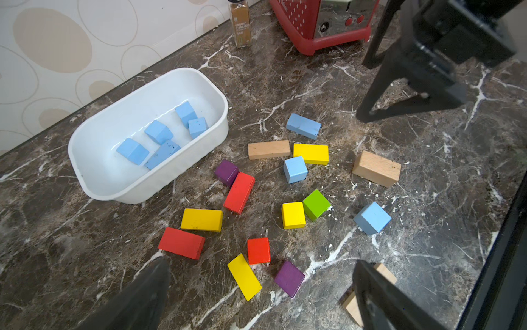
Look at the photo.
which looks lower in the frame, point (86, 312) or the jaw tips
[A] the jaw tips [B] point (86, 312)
[B]
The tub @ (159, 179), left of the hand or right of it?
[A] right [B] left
[B]
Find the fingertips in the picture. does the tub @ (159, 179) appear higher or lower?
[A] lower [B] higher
[B]
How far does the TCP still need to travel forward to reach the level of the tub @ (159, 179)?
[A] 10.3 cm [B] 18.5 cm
[B]
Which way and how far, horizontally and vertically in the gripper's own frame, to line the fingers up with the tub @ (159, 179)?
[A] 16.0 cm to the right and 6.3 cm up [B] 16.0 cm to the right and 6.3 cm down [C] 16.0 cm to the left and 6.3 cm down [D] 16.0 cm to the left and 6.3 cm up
[C]
